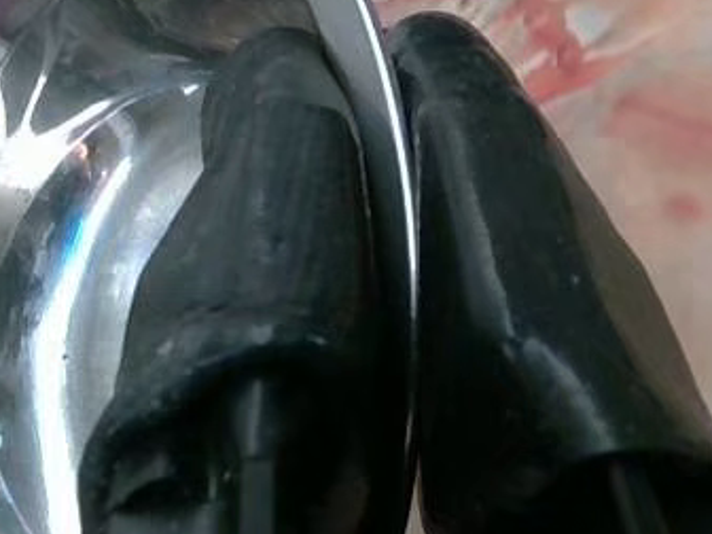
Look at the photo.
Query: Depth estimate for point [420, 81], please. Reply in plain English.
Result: I'd estimate 73mm.
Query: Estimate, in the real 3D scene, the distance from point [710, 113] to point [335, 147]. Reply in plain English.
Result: roughly 247mm
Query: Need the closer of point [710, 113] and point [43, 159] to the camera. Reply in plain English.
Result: It's point [43, 159].
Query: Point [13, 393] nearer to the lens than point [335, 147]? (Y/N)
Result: N
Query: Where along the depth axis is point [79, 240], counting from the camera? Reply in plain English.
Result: 175mm or so.
